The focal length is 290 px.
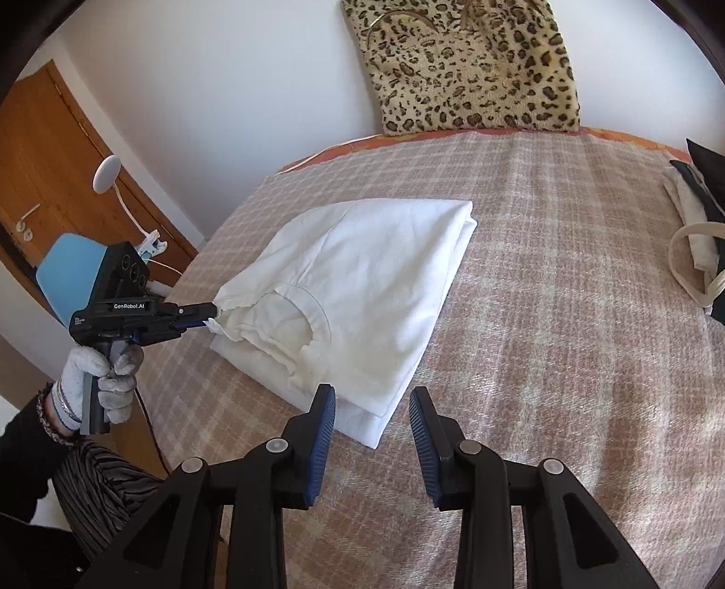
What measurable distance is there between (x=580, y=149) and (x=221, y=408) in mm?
503

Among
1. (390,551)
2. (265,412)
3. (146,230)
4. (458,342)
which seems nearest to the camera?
(390,551)

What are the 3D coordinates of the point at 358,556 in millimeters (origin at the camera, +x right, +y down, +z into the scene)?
(-3, 141, 108)

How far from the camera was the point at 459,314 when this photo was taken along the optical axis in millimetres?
183

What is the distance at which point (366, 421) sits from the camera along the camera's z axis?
0.160m

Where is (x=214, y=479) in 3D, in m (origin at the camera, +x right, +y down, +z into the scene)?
(-0.041, 0.050, 0.059)

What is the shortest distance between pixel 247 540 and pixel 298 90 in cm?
80.0

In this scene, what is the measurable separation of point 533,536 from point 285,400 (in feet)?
0.601

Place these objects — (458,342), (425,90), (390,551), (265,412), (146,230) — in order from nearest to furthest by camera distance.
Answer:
(390,551), (458,342), (265,412), (425,90), (146,230)

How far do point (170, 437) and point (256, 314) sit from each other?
0.174 m

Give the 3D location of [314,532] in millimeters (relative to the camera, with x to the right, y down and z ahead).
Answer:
(-29, 138, 124)

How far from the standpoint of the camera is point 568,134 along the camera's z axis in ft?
0.967

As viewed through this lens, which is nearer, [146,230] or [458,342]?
[458,342]

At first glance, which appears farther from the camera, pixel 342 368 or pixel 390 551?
pixel 342 368

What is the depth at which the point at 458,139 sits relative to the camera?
37.3 cm

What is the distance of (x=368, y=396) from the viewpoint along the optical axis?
0.539ft

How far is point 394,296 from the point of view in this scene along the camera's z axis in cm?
20.1

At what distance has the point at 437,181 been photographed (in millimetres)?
315

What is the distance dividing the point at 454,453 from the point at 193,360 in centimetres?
32.2

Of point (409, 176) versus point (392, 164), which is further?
point (392, 164)

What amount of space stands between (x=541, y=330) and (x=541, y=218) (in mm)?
118

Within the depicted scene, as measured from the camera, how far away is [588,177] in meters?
0.220

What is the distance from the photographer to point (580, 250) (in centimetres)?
17.5
